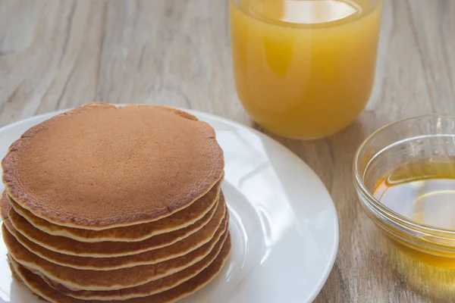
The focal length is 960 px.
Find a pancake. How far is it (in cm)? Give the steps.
Position in the image: (106, 275)
Endpoints: (17, 261), (215, 255)
Size in the image = √((215 - 17)² + (261 - 255)²) = 198 px
Real size ≈ 10.2 cm
Depth = focal length × real size / size in the image = 960 × 10.2 / 198 = 49.5 cm
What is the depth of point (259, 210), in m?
0.560
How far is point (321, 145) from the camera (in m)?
0.644
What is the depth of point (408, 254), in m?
0.539
